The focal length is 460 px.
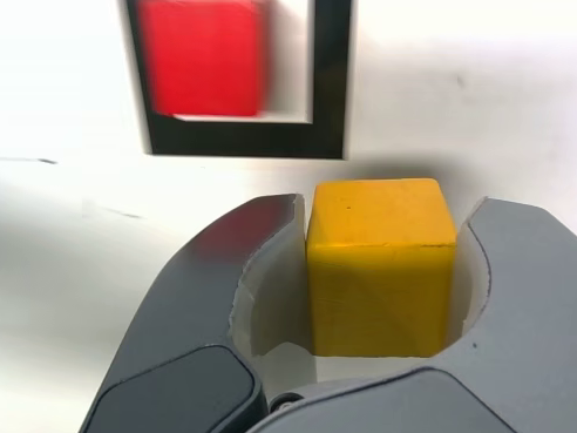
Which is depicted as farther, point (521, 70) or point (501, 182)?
point (501, 182)

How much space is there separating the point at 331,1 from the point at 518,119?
0.324ft

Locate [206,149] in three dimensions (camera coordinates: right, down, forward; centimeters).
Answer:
(-4.0, -3.2, 22.7)

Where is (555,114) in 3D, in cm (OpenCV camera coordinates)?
(12.1, -4.6, 20.4)

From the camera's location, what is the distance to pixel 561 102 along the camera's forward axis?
0.661 feet

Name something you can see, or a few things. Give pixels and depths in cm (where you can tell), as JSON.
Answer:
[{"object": "red cube", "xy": [205, 54], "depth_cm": 16.4}, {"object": "yellow cube", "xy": [379, 265]}]

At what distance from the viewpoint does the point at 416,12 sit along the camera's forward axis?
190 mm

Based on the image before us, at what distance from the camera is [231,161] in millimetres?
228

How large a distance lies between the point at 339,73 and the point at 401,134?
0.040 metres

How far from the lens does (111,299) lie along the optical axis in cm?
27.9

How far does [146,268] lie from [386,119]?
157 mm

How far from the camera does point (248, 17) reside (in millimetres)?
158

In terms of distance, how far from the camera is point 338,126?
0.215 metres

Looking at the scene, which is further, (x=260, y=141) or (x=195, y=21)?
(x=260, y=141)

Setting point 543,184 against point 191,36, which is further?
point 543,184

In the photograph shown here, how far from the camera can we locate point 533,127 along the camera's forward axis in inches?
8.19

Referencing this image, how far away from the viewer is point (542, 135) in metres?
0.209

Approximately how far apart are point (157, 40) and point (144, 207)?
10.4 cm
